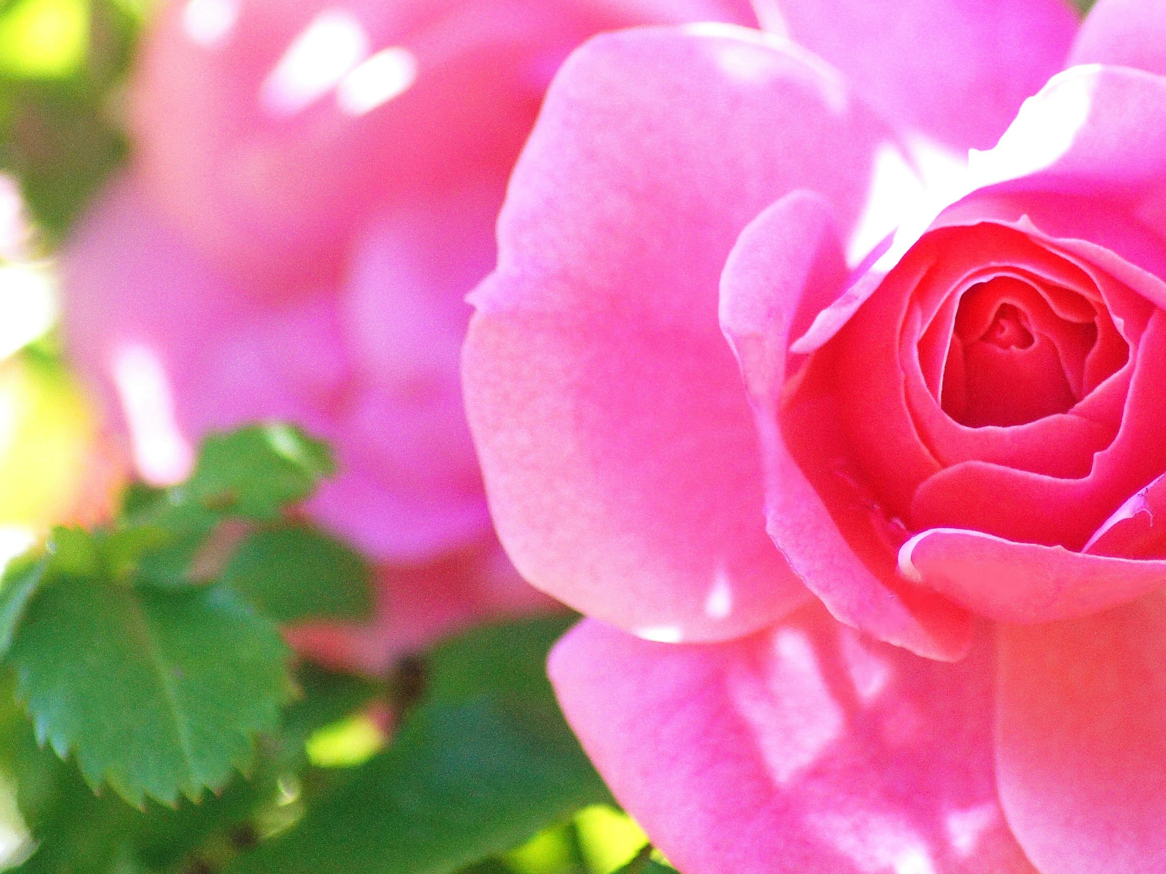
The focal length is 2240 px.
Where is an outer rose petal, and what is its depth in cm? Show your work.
Position in the image: (645, 326)
Edges: (605, 617), (689, 29)
Size in the image = √((689 - 605)² + (617 - 29)²) = 594 px
Actual size ≈ 4.3 cm
Distance from the camera = focal length · actual size / size in the image = 2240 · 4.3 / 594 = 16.2 cm
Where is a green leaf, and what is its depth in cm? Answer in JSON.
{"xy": [410, 817], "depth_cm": 17.8}
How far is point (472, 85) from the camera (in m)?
0.213
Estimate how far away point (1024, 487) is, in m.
0.154
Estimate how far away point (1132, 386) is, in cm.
15.3
